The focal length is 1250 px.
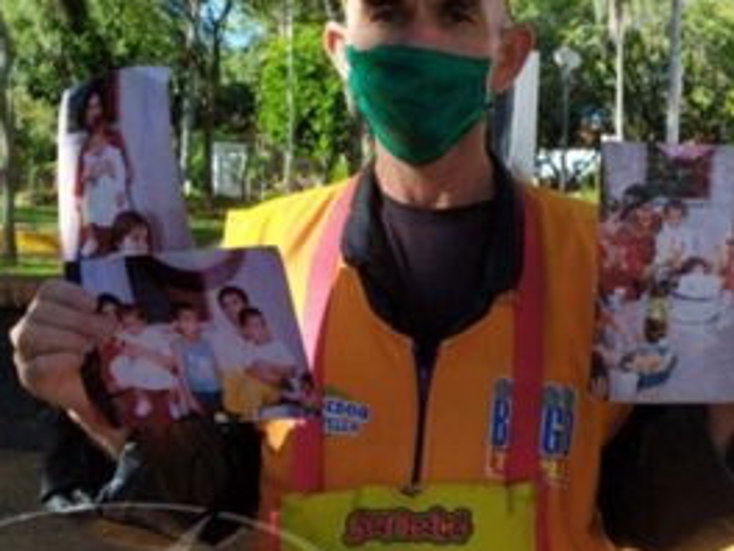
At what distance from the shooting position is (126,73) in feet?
5.50

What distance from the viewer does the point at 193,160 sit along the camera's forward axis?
3149 cm

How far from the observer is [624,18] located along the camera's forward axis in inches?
1636

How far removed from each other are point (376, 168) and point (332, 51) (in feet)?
0.69

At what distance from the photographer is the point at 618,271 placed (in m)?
1.60

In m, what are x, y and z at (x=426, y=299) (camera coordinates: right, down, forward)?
(0.09, 0.03, 1.83)

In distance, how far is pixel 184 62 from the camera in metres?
26.2

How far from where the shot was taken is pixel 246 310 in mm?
1601

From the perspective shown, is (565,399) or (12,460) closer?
(565,399)

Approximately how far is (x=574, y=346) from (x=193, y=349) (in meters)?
0.51

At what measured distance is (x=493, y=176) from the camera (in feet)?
6.38

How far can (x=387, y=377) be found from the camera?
1700mm

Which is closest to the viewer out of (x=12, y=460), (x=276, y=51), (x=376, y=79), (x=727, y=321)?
(x=727, y=321)

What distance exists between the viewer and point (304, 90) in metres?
41.1

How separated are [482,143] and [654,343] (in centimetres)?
50

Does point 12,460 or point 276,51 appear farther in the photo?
point 276,51

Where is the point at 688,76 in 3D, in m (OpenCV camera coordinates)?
(12.93, -8.04, 49.78)

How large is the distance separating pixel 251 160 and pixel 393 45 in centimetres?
3695

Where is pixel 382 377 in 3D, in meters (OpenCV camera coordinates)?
(0.02, 0.14, 1.70)

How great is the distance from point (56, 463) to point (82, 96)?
511 mm

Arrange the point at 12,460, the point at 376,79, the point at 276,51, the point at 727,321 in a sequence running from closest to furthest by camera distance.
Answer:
the point at 727,321, the point at 376,79, the point at 12,460, the point at 276,51

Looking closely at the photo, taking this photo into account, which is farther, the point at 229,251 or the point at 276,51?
the point at 276,51

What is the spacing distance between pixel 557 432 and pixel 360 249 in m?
0.38
